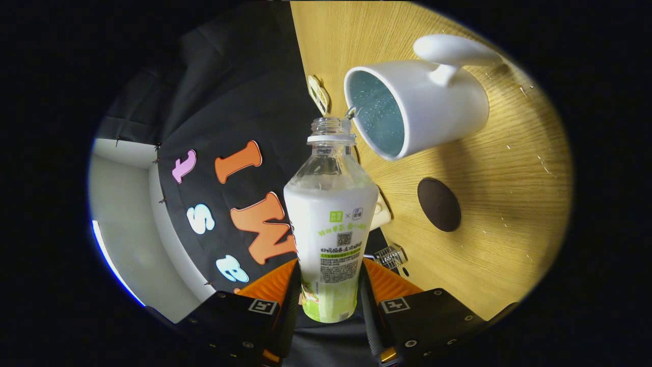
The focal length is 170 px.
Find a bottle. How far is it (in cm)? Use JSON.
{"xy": [331, 190], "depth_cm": 8.3}
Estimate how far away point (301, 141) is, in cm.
74.6
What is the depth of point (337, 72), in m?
0.325
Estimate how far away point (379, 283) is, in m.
0.094
